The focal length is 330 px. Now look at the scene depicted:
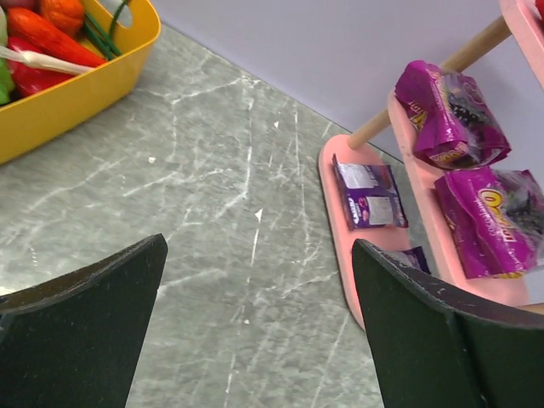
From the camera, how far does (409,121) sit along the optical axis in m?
0.465

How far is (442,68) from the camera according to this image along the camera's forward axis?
450mm

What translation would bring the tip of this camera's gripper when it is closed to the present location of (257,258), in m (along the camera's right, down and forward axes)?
(-0.014, 0.059, 0.339)

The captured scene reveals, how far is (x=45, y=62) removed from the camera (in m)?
0.329

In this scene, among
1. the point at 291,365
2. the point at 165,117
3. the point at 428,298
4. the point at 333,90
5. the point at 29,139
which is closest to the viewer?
the point at 428,298

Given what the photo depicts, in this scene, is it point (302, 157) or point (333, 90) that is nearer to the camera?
point (302, 157)

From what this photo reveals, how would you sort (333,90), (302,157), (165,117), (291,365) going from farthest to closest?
(333,90) > (302,157) > (165,117) > (291,365)

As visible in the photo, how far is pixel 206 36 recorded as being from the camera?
60.2cm

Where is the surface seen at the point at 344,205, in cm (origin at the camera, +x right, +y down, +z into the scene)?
(12.5, -0.2, 56.5)

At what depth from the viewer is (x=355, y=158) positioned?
657 mm

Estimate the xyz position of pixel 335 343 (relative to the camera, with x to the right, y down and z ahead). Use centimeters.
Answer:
(9.7, 20.7, 49.8)

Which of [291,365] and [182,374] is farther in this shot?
[291,365]

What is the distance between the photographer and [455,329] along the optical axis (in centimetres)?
6.7

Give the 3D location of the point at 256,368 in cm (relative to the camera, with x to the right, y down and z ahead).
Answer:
(-1.9, 20.8, 42.4)

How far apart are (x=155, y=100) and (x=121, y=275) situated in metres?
0.458

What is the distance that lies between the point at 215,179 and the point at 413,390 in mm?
445

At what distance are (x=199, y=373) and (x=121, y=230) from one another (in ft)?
0.639

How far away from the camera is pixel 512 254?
355mm

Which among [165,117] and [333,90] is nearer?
[165,117]

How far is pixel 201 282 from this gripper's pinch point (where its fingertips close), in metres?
0.306

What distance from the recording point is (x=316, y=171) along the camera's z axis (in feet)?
2.061

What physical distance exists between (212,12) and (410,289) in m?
0.606

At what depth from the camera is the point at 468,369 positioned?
0.062 metres

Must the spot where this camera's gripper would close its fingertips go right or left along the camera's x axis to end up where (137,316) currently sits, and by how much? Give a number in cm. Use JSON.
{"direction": "left", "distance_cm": 4.3}

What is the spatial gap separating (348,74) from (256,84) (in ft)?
0.577

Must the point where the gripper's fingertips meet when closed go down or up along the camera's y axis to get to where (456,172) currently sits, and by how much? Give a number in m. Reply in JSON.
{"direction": "up", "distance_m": 0.058}

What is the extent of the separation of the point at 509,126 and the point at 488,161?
30.9 centimetres
